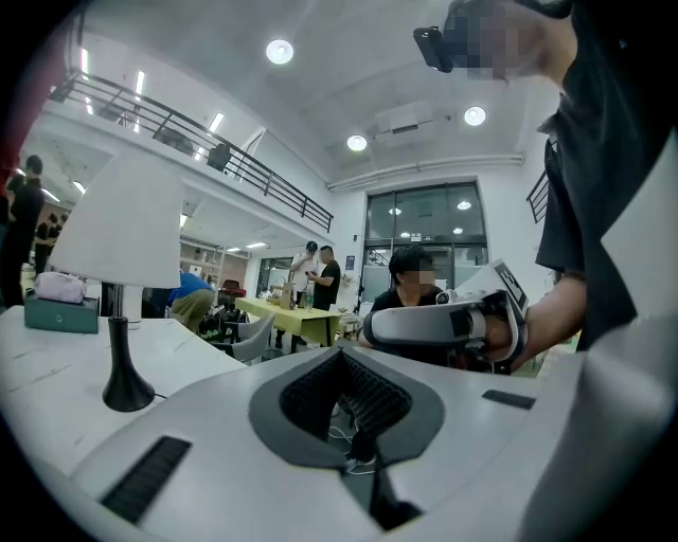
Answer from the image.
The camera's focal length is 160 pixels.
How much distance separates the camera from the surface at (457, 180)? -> approximately 3.747m
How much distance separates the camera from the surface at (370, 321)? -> approximately 0.106m
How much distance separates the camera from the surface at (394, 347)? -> approximately 0.097m
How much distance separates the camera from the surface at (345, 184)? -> approximately 5.112m
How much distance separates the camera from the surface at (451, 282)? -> approximately 3.616m
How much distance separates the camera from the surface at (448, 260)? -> approximately 3.741m
